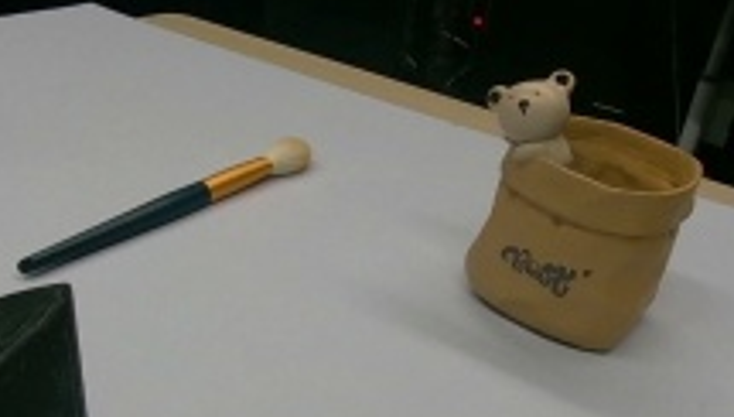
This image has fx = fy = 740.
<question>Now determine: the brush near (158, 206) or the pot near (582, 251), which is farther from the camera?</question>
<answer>Given the brush near (158, 206) and the pot near (582, 251), the farther one from the lens is the brush.</answer>
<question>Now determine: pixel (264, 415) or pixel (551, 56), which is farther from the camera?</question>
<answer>Given pixel (264, 415) and pixel (551, 56), the farther one from the lens is pixel (551, 56).</answer>
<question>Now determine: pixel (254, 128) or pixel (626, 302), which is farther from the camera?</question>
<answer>Given pixel (254, 128) and pixel (626, 302), the farther one from the lens is pixel (254, 128).</answer>
